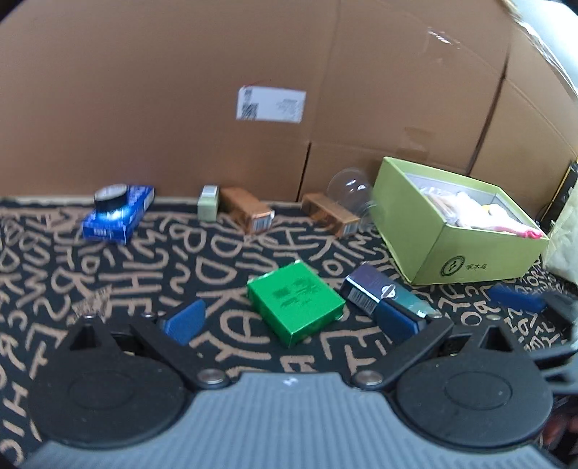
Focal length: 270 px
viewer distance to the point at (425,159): 0.39 m
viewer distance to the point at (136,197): 0.29 m
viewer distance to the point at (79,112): 0.23 m
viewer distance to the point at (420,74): 0.30 m
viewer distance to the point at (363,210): 0.35 m
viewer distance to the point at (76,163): 0.27 m
